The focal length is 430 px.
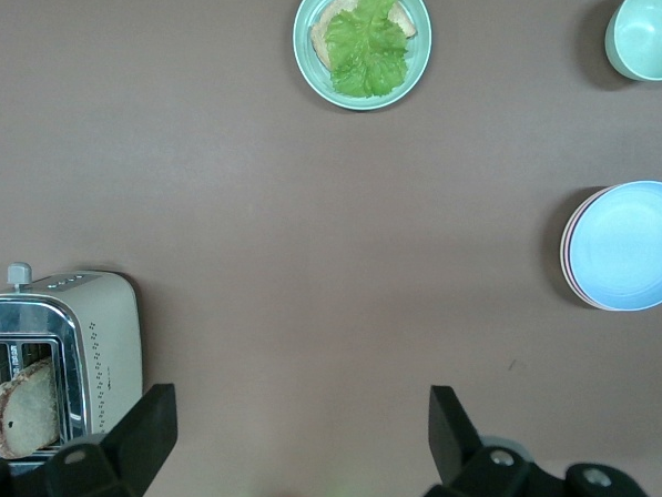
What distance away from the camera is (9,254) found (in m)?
0.67

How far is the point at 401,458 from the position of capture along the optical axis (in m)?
0.73

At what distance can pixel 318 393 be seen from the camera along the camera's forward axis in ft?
2.32

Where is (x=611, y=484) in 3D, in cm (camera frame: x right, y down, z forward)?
(6.2, 5.2, 9.4)

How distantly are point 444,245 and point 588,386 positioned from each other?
1.142 feet

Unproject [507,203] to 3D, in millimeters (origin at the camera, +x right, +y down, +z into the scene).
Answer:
(275, -70, 671)

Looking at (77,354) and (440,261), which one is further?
(440,261)

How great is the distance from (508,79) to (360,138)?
239 mm

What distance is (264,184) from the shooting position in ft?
2.16

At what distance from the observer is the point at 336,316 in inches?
27.16

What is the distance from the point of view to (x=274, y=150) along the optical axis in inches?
25.69

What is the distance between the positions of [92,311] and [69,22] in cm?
42.4

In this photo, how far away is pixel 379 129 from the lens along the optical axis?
2.138 ft

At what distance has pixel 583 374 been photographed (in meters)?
0.71

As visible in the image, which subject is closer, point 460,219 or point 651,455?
point 460,219

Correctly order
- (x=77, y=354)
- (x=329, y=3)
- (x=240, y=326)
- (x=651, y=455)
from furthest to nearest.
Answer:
(x=651, y=455), (x=240, y=326), (x=329, y=3), (x=77, y=354)

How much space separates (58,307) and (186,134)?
0.987 feet
